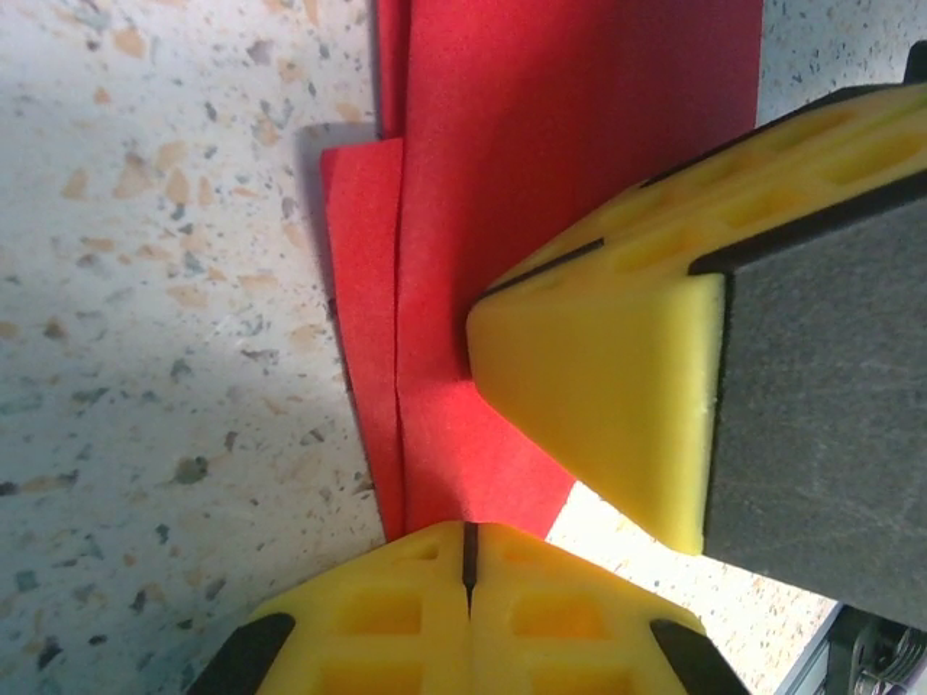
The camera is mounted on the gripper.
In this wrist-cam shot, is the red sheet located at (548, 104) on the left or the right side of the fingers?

right

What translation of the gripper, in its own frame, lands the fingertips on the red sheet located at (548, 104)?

0.5 in right / 2.6 in up / 1.1 in forward

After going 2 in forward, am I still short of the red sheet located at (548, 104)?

nope

